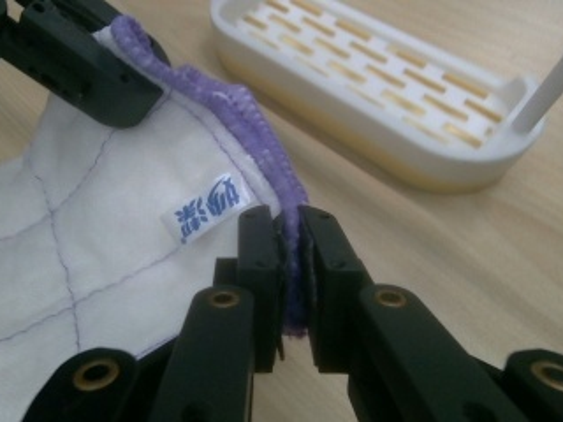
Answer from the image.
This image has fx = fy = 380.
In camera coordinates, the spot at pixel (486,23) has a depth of 9 inches.
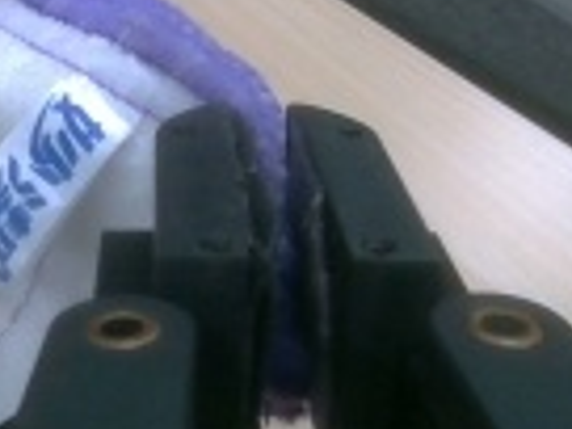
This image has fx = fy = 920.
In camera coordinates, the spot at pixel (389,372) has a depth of 3 inches.
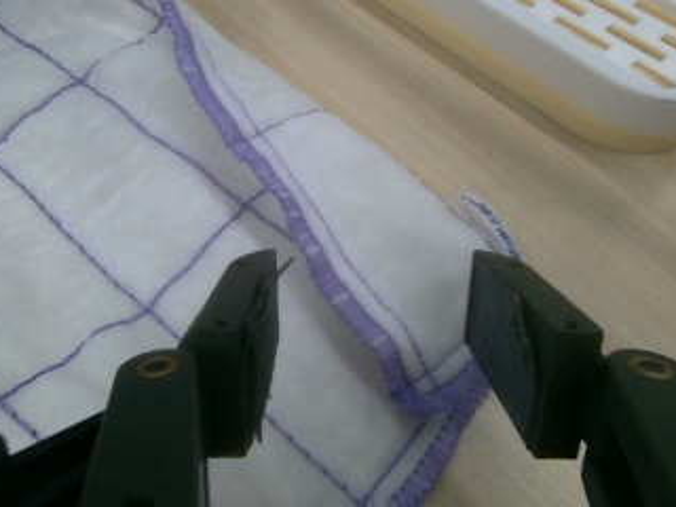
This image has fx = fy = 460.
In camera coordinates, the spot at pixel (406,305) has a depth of 5 inches.
